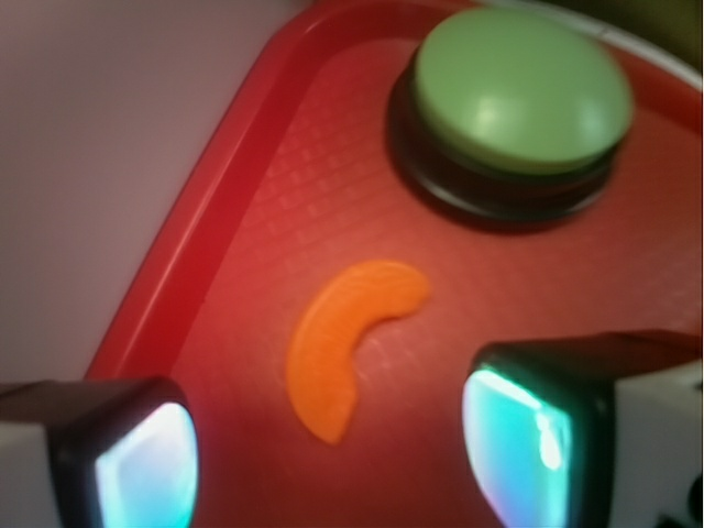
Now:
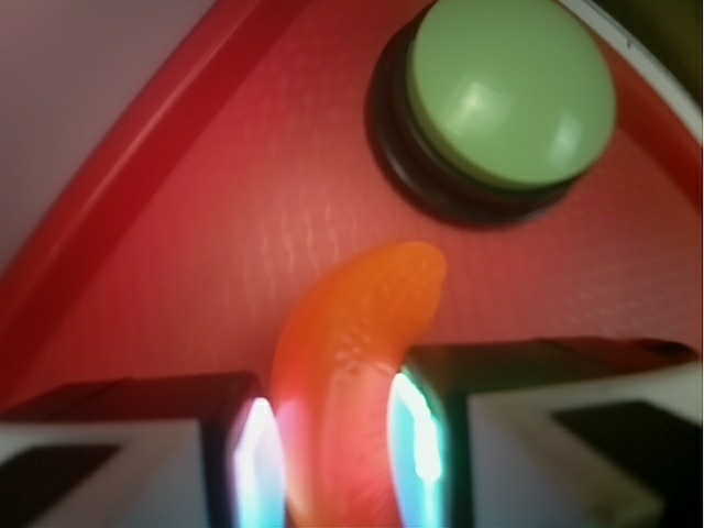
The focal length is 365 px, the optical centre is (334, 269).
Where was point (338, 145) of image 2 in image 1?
[372, 194]
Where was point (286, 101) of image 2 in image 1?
[313, 169]
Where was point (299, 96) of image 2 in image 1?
[324, 162]
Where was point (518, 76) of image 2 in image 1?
[524, 77]
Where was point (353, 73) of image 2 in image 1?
[367, 129]
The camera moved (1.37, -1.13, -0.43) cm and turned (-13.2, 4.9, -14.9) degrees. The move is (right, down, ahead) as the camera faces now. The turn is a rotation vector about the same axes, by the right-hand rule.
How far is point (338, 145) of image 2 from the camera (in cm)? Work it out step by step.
Same point in image 1: (372, 194)
Lens distortion: small
Without the rotation = (372, 194) rotated by (13.2, -4.9, 14.9) degrees = (373, 112)
Disparity in x = 373 - 338 = 35 px
Pixels from centre = 373 - 334 = 39 px
Depth = (focal length * move right - pixels from centre * move ahead) / disparity = (365 * 1.37 - 39 * (-0.43)) / 35 = (500.05 - (-16.77)) / 35 = 516.82 / 35 = 14.8 cm
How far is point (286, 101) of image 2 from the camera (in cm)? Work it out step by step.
Same point in image 1: (313, 169)
Lens distortion: small
Without the rotation = (313, 169) rotated by (13.2, -4.9, 14.9) degrees = (319, 64)
Disparity in y = 64 - 101 = -37 px
Pixels from centre = 64 - 269 = -205 px
Depth = (focal length * move down - pixels from centre * move ahead) / disparity = (365 * (-1.13) - (-205) * (-0.43)) / (-37) = (-412.45 - 88.15) / (-37) = -500.6 / (-37) = 13.5 cm
